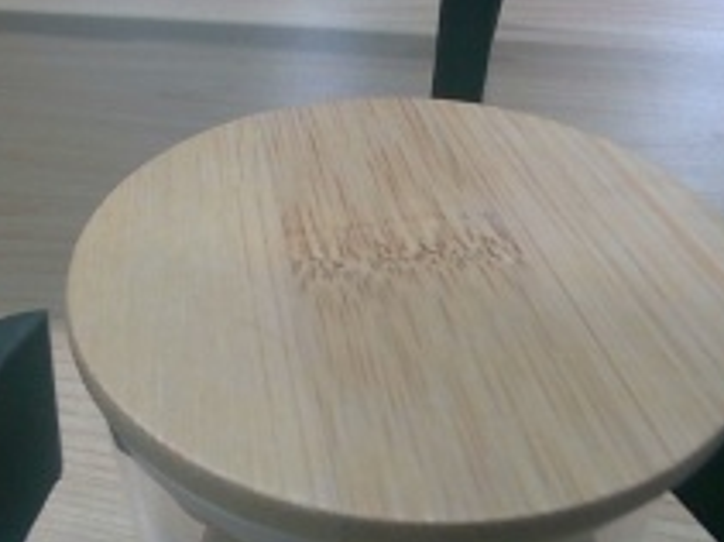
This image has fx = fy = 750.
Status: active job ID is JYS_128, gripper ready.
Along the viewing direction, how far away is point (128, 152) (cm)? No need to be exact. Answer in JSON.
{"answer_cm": 26}
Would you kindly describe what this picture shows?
A round, light wooden lid sits on top of what looks like a clear container on a pale wood-grain surface, with dark gripper parts around the edges.
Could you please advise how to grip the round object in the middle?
Gently, by its opposite edges.
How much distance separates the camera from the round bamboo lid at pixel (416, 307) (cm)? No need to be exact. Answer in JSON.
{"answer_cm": 7}
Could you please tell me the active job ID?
JYS_128
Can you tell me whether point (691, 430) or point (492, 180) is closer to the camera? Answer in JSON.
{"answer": "point (691, 430)"}
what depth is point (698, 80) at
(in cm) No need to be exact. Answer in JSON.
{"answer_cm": 32}
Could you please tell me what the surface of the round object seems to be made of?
It seems to be made of bamboo or a similar light wood.
